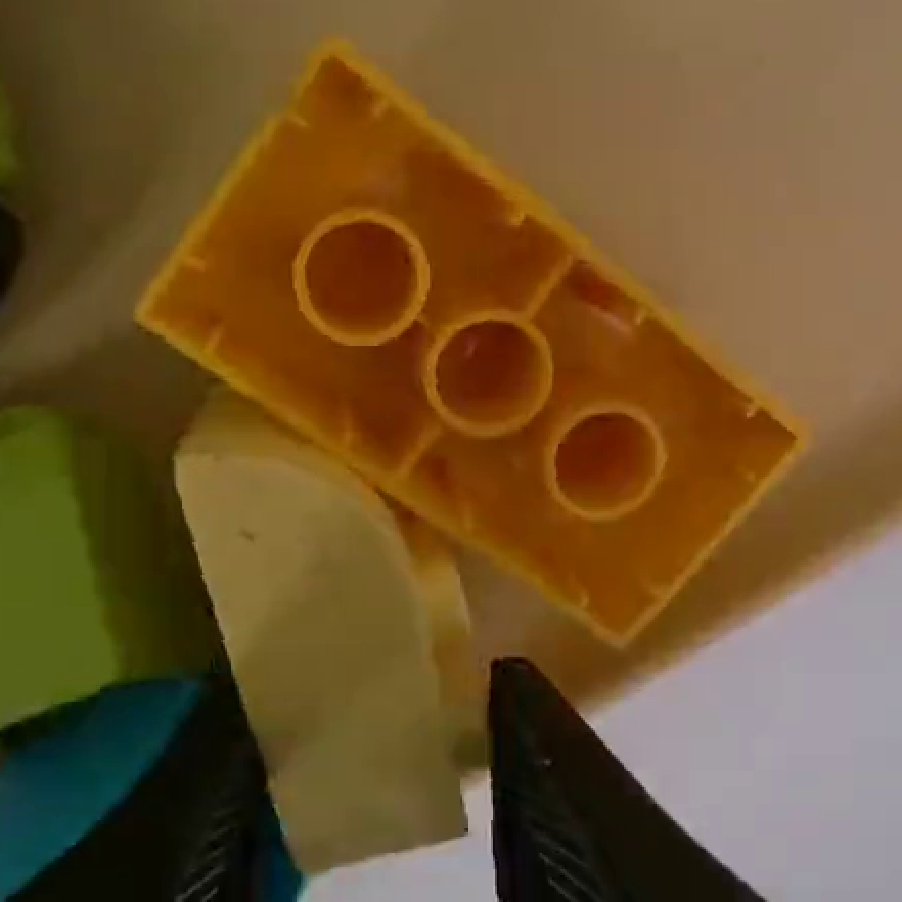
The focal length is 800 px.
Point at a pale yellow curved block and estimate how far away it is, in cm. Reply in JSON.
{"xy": [301, 545], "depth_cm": 7.9}
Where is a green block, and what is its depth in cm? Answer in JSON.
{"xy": [15, 579], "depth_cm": 8.3}
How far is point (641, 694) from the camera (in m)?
0.124
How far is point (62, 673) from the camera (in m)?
0.081
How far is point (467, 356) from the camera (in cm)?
8.6
